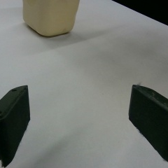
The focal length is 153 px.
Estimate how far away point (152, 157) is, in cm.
15.0
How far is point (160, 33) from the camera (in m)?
0.431
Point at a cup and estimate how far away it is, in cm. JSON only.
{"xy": [50, 16], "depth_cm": 24.9}
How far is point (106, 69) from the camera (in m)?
0.247
